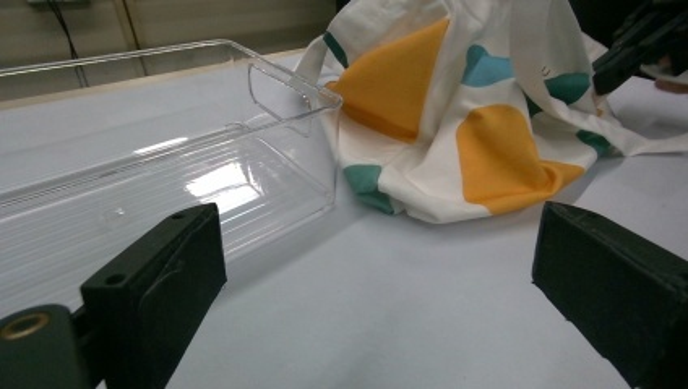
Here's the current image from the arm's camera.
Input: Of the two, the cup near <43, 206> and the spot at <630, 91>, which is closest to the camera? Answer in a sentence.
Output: I can't tell, because I don't see any cup.
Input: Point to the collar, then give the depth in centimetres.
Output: I can't tell, because I don't see any collar.
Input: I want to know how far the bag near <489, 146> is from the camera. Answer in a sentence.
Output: The camera is separated from the bag near <489, 146> by 24.9 cm.
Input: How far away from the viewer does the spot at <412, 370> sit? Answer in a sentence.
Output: The camera sees the spot at <412, 370> at a depth of 16.1 cm.
